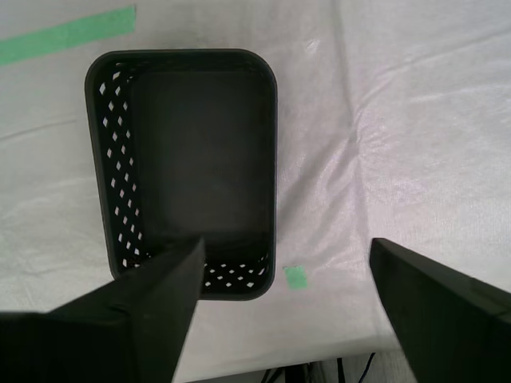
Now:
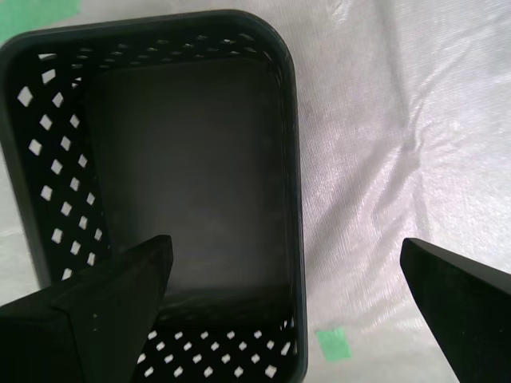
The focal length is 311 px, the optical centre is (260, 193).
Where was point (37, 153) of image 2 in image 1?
[105, 126]
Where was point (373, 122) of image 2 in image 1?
[330, 122]
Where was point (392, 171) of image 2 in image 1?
[341, 156]
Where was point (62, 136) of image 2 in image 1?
[118, 116]
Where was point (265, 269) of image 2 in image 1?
[250, 219]
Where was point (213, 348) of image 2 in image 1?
[211, 271]
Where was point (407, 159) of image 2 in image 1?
[351, 148]
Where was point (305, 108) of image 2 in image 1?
[285, 108]
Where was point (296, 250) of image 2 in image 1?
[272, 199]
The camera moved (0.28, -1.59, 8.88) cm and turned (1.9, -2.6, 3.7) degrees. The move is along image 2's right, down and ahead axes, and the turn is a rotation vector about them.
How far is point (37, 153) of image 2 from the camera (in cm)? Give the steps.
Match in image 1: (105, 126)
Lens distortion: small
Corrected for the turn = (105, 126) rotated by (-1.9, 2.6, -3.7) degrees = (120, 147)
Parallax in x = 120 − 37 = 83 px
Pixels from centre = 120 − 260 = -140 px
Depth = (focal length × move right − pixels from centre × move ahead) ÷ parallax = (311 × 0.28 − (-140) × 8.88) ÷ 83 = (87.08 − (-1243.2)) ÷ 83 = 1330.28 ÷ 83 = 16.0 cm
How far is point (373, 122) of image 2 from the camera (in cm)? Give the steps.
Match in image 1: (330, 122)
Lens distortion: small
Corrected for the turn = (330, 122) rotated by (-1.9, 2.6, -3.7) degrees = (340, 127)
Parallax in x = 340 − 373 = -33 px
Pixels from centre = 340 − 260 = 80 px
Depth = (focal length × move right − pixels from centre × move ahead) ÷ parallax = (311 × 0.28 − 80 × 8.88) ÷ (-33) = (87.08 − 710.4) ÷ (-33) = -623.32 ÷ (-33) = 18.9 cm
